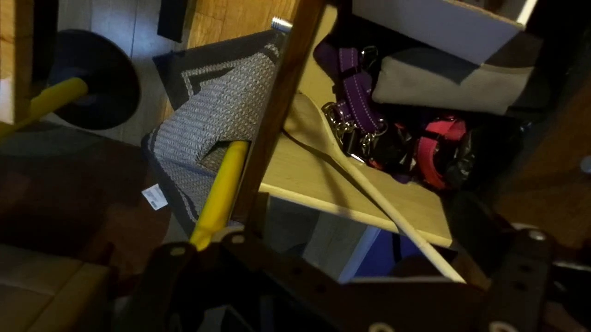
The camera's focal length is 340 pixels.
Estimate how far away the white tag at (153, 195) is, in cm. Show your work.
True span: about 10.3 cm
Endpoints: (149, 187), (160, 208)
Apparent span = sqrt((160 - 149)^2 + (208 - 187)^2) = 24 px
Distance = focal length * true span / apparent span = 340 * 10.3 / 24 = 145.9 cm
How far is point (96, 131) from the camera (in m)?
1.302
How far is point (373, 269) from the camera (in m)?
1.315
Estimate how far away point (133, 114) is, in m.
1.276
